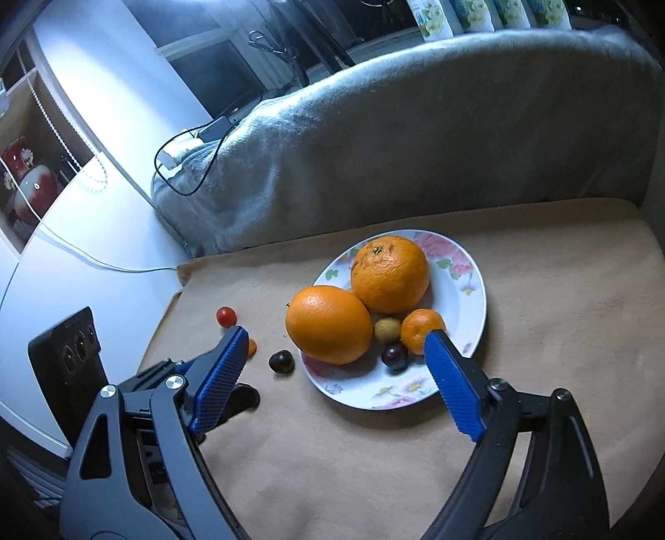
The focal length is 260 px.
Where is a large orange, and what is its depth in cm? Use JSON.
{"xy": [326, 321], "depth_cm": 18.8}
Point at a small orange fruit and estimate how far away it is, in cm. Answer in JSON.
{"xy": [419, 323], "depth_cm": 18.4}
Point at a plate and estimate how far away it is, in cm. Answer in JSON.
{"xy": [363, 383], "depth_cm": 19.4}
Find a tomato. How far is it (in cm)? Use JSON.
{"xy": [227, 317], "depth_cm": 34.6}
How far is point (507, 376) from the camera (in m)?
0.148
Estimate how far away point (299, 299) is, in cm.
20.3
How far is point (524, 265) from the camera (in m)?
0.188
